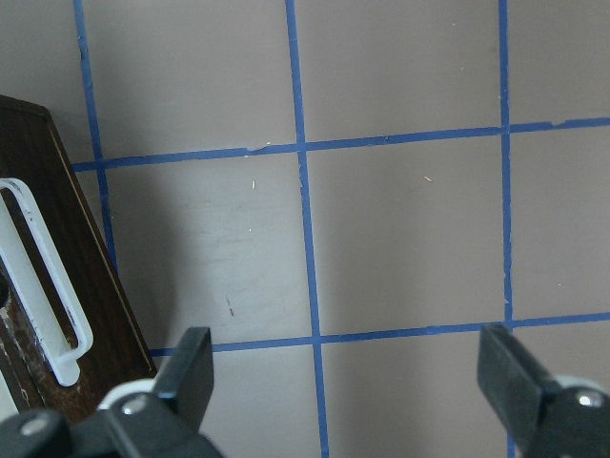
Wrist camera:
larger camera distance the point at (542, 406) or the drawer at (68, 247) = The drawer at (68, 247)
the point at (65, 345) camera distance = 39.6 centimetres
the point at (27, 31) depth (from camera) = 49.8 centimetres
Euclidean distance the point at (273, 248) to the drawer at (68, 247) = 21.8 centimetres
